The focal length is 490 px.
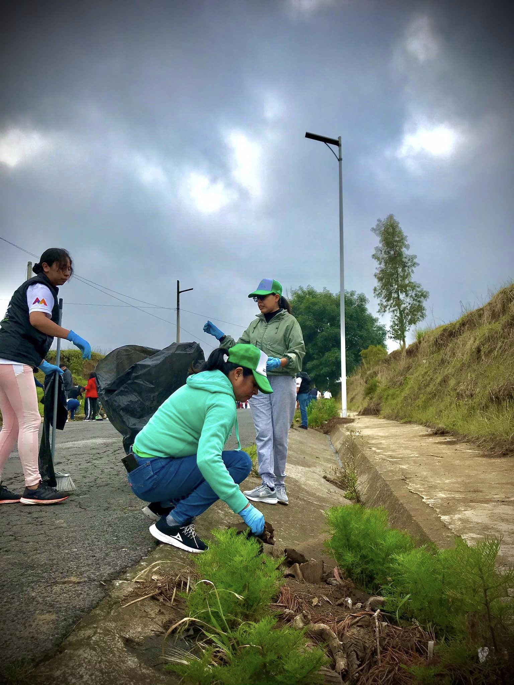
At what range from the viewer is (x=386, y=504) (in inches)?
169

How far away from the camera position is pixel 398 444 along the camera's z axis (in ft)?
24.6

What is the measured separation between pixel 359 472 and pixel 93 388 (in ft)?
37.6

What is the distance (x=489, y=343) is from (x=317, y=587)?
320 inches

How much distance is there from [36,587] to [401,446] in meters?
6.00

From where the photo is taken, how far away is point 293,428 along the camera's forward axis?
433 inches

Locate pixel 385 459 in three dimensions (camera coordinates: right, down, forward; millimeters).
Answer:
(1587, 1447, 6094)

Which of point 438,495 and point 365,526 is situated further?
point 438,495

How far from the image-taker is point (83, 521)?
3303mm

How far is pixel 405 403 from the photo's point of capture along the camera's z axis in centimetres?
1284

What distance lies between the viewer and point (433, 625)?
1861 mm

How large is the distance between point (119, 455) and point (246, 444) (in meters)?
2.64

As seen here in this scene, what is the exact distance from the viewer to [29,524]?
127 inches

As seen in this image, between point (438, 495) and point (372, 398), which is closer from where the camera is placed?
point (438, 495)

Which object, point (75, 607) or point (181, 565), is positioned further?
point (181, 565)

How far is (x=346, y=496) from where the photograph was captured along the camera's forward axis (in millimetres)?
5789

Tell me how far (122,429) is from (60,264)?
4.68ft

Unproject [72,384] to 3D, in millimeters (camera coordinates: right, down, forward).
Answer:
(-2286, 519, 6090)

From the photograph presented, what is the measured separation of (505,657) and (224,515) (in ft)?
8.02

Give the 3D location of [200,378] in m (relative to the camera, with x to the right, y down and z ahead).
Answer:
(-0.32, 0.20, 2.77)

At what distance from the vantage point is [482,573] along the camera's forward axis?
1567 mm

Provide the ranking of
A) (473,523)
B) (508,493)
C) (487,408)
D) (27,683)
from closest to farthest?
(27,683)
(473,523)
(508,493)
(487,408)

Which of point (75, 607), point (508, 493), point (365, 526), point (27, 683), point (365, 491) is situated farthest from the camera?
point (365, 491)
